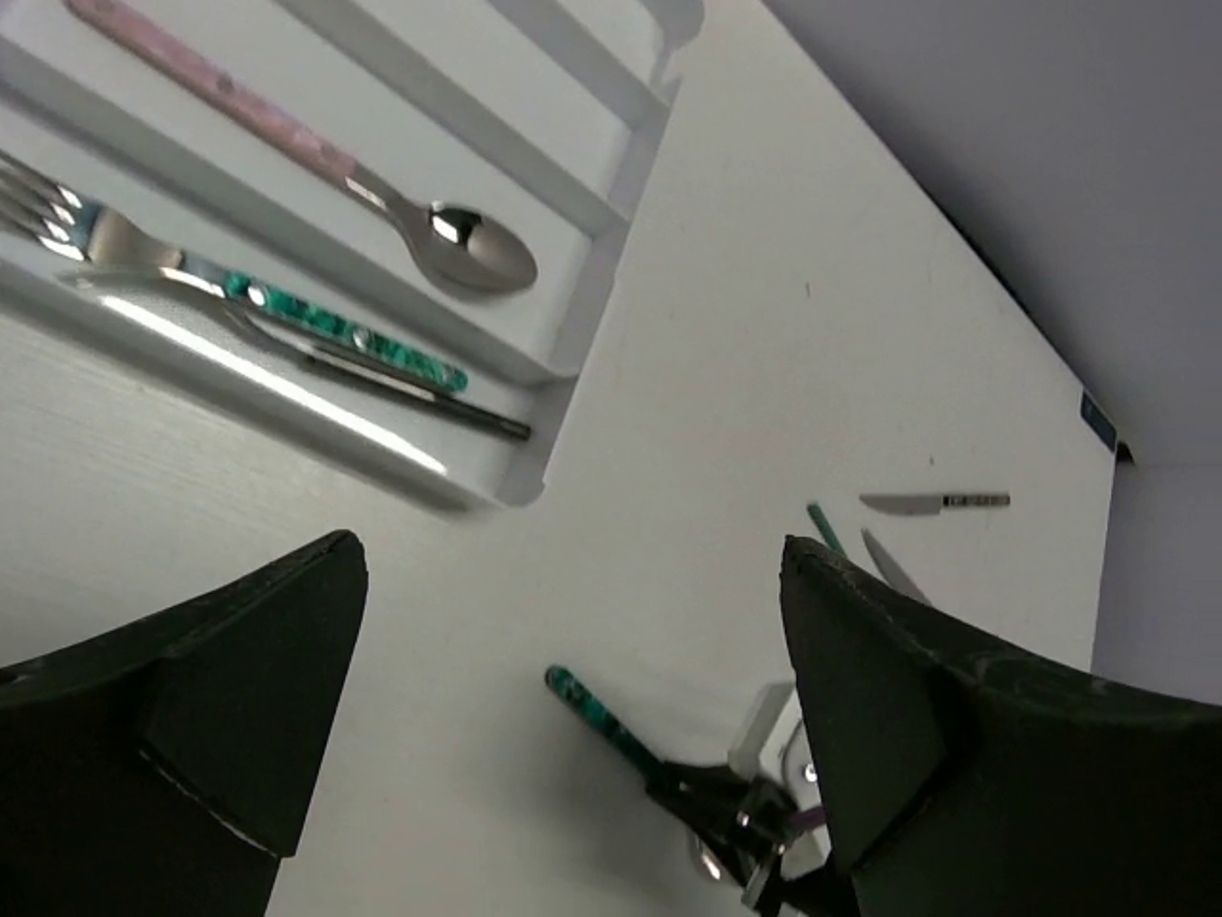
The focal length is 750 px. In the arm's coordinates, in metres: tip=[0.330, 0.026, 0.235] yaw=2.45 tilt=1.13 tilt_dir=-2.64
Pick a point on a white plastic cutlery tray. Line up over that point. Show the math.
White plastic cutlery tray: pixel (520, 109)
Where the gripper would land: (271, 547)
Error right in the image: about 0.110 m
Error up in the image: about 0.235 m
Image right, in the arm's axes = (cos(yaw), sin(yaw)) = (cos(2.45), sin(2.45)) = (-0.770, 0.638)
Image up, in the arm's axes = (-sin(yaw), cos(yaw)) = (-0.638, -0.770)
Move = error right * image right + error up * image up = 0.110 * (-0.770, 0.638) + 0.235 * (-0.638, -0.770) = (-0.235, -0.111) m
New position = tip + move = (0.330, 0.026) + (-0.235, -0.111) = (0.095, -0.085) m
Distance to move = sqrt((-0.235)^2 + (-0.111)^2) = 0.260 m
Lined up before moving (within 0.02 m)? 0.260 >= 0.02, so no
